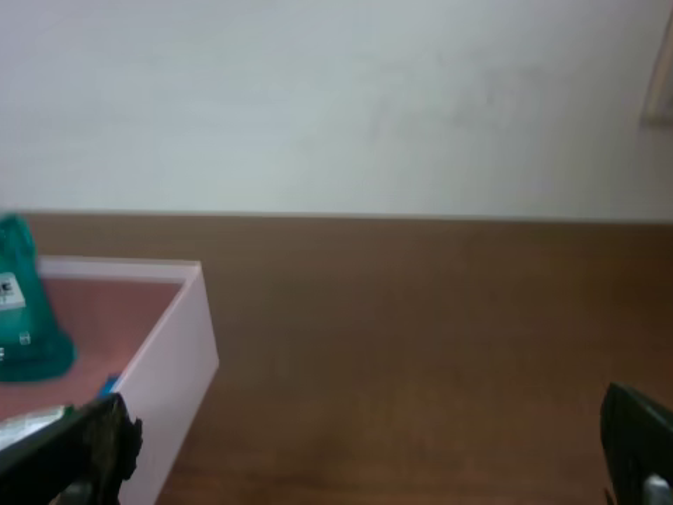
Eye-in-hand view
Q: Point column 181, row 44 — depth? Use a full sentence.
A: Relative to the camera, point column 181, row 44 sits at a depth of 0.546 metres.
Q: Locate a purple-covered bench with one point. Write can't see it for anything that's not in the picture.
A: can't see it
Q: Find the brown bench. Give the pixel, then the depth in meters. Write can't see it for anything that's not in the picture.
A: column 464, row 351, 0.380 metres
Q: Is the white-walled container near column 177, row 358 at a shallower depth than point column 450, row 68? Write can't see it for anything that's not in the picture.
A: Yes
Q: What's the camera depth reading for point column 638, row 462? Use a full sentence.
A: Point column 638, row 462 appears at a camera distance of 0.079 metres.
